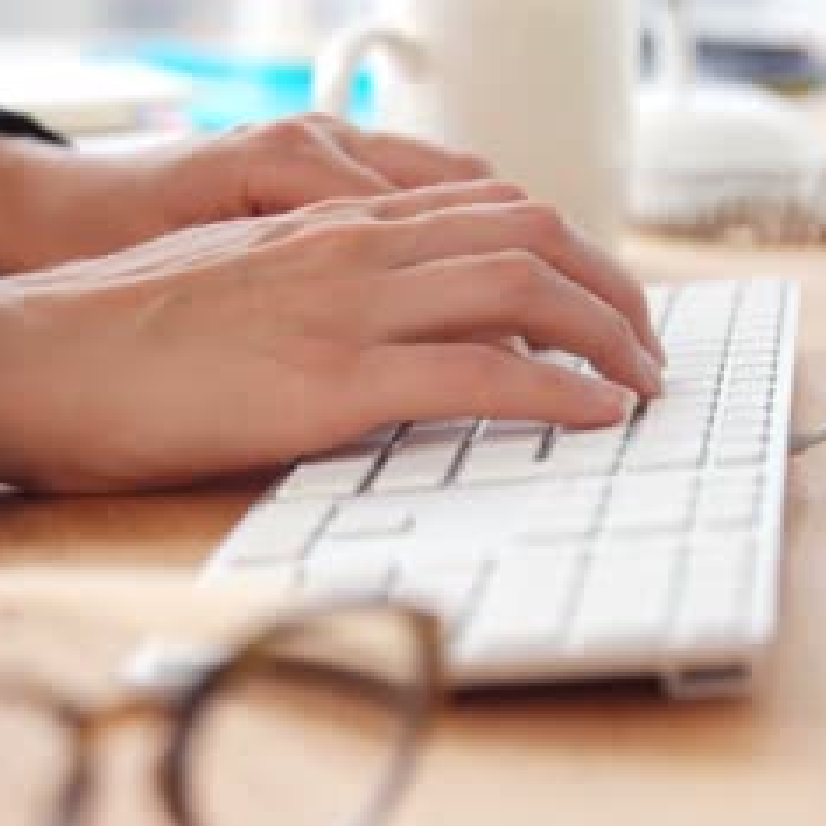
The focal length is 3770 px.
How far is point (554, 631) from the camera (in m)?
0.715
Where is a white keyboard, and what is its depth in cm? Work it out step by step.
Position in the image: (572, 519)
Edges: (208, 575), (782, 470)
Span in pixels = √((782 − 208)² + (575 − 470)²) = 584 px
Real span ≈ 12.2 cm
Depth = focal length × real span / span in pixels = 3770 × 12.2 / 584 = 78.8 cm
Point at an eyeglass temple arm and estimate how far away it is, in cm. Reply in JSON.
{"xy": [12, 600], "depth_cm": 66.6}
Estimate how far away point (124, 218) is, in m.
1.043
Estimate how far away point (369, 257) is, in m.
0.894
